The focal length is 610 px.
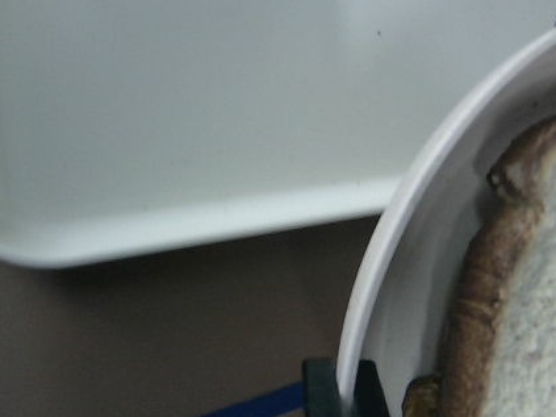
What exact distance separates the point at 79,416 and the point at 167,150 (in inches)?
3.46

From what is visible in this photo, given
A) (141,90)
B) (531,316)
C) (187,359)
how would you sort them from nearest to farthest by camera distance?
(531,316) < (141,90) < (187,359)

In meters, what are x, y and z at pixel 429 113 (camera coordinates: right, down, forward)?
(0.058, -0.037, 0.233)

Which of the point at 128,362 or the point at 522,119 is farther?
the point at 128,362

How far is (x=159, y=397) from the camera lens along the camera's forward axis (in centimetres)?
20.6

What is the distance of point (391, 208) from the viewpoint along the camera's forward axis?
0.150 metres

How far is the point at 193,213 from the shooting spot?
0.650ft

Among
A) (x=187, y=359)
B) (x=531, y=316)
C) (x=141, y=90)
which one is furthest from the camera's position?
(x=187, y=359)

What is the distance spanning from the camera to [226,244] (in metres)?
0.208

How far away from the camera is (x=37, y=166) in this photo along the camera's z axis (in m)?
0.178

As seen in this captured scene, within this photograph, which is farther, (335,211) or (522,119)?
(335,211)

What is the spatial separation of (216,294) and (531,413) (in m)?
0.103

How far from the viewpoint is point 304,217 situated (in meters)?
0.210

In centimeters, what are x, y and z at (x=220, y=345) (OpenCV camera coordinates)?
(-2.0, 4.7, 21.2)

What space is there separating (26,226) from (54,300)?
25mm

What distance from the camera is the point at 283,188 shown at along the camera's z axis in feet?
0.695

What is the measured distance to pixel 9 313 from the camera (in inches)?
7.21

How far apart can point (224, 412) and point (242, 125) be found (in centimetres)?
10.0

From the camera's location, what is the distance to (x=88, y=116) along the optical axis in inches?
7.16

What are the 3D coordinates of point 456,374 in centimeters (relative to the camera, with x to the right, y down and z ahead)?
(4.6, 4.3, 15.9)

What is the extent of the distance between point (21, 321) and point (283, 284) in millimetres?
86

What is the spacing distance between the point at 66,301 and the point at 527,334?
5.22 inches
